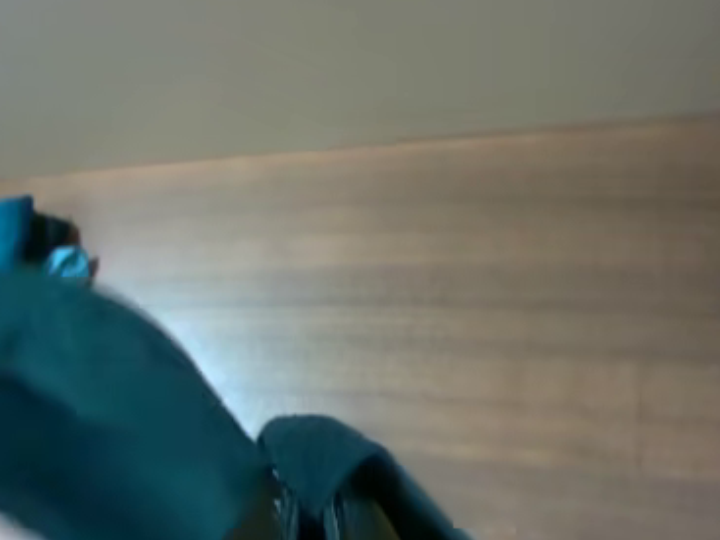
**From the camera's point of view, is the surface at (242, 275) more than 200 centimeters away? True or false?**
False

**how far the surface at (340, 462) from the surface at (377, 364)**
About 56.4 centimeters, straight-line.

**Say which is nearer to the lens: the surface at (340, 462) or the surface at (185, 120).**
The surface at (340, 462) is nearer.

